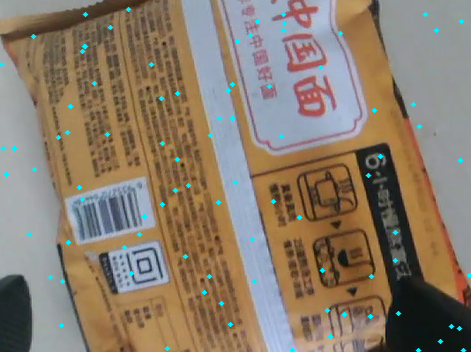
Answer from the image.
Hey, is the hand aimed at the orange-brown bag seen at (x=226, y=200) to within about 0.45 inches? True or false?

false

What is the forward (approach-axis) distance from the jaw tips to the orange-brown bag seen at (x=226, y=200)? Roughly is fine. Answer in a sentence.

I'd say 1 inch.

